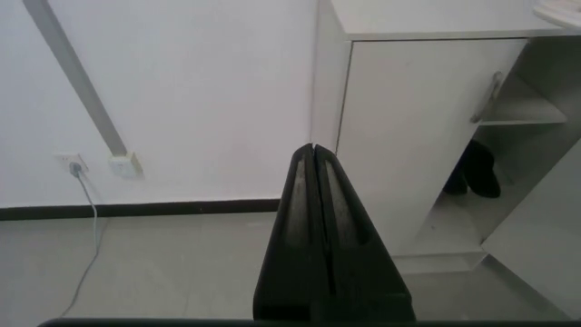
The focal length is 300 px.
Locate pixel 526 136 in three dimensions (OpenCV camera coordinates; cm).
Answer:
(53.9, -6.8, 66.8)

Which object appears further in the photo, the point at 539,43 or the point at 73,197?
the point at 73,197

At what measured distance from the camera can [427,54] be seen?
373 mm

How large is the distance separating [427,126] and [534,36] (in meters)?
0.17

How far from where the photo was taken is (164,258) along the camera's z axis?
36.59 inches

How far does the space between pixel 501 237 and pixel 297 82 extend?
64.2 cm

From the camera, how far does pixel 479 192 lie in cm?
69.2

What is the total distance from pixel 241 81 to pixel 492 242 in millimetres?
761

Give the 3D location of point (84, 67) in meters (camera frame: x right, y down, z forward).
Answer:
(-0.445, -0.216, 0.647)

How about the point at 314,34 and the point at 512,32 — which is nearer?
the point at 512,32

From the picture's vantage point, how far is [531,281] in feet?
2.39

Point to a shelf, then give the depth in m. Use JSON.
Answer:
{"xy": [521, 108], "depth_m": 0.580}

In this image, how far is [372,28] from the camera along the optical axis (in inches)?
13.94

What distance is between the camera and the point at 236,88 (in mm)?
700

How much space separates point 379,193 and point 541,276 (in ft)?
1.60

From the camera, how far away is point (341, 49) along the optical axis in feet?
1.23

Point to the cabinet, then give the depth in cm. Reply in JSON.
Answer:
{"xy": [409, 136], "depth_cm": 47.6}

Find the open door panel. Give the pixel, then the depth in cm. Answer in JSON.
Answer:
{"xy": [545, 245], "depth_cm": 66.5}

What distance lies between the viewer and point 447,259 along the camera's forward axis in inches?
35.83

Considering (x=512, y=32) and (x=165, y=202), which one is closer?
(x=512, y=32)
